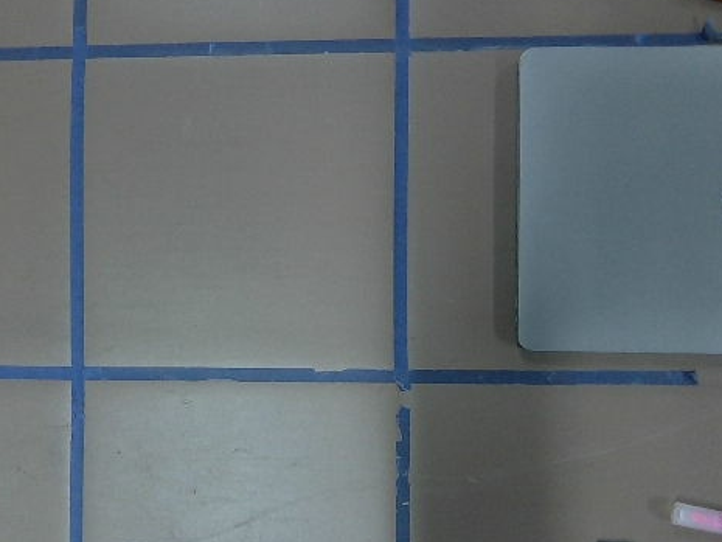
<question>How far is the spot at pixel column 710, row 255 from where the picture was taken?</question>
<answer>0.502 m</answer>
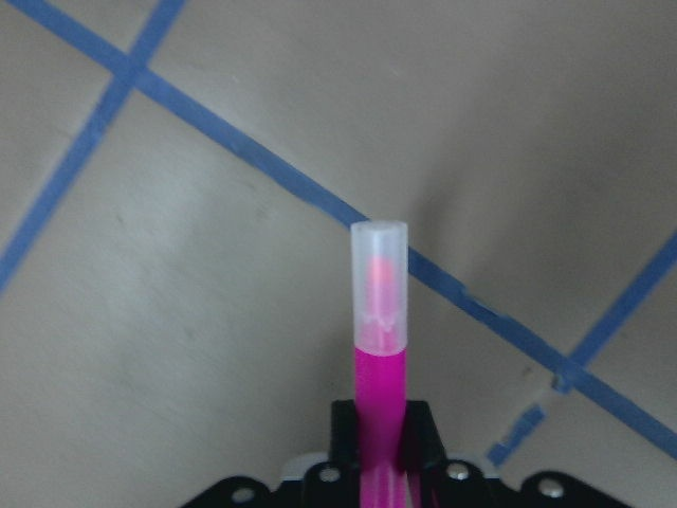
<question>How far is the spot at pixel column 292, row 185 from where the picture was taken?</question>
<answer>0.208 m</answer>
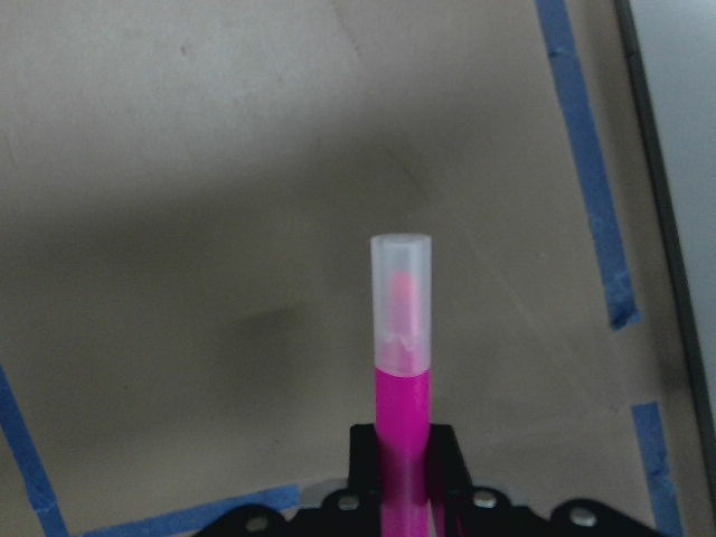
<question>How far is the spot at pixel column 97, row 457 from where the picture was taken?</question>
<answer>0.208 m</answer>
